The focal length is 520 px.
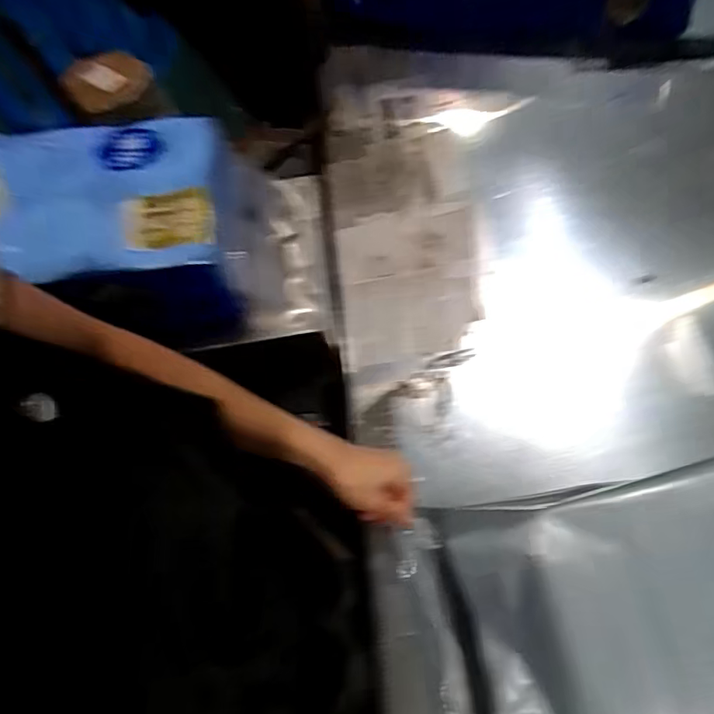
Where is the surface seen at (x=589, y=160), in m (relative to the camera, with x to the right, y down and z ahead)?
(0.373, -0.311, 0.777)

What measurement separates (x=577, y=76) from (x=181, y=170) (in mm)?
646

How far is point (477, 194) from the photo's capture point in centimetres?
74.6

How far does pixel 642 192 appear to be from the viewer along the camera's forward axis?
75.2cm

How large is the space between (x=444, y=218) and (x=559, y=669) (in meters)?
0.571

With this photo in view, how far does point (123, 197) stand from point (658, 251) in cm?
71.3

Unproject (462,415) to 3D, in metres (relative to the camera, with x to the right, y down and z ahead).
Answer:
(0.134, 0.072, 0.613)

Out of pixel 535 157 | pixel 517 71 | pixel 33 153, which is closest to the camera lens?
pixel 33 153

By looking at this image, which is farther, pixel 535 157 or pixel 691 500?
pixel 535 157

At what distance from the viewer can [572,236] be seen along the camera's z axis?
27.43 inches

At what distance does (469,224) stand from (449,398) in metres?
0.263

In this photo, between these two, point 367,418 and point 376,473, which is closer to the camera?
point 376,473

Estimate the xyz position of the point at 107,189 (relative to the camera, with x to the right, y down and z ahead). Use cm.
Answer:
(-24.4, -17.0, 60.0)

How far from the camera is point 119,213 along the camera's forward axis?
0.583 meters

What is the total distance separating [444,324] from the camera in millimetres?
669

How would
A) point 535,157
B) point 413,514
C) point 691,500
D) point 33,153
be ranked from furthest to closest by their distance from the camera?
point 535,157, point 33,153, point 413,514, point 691,500

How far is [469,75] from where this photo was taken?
0.884 metres

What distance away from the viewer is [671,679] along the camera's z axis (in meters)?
0.373

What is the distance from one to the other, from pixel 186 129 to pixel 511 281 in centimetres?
42.1

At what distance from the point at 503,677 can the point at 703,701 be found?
0.525 feet

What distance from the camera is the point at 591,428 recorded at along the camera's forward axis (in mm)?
628

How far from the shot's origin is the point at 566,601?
41.8 cm

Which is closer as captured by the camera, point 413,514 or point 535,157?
point 413,514
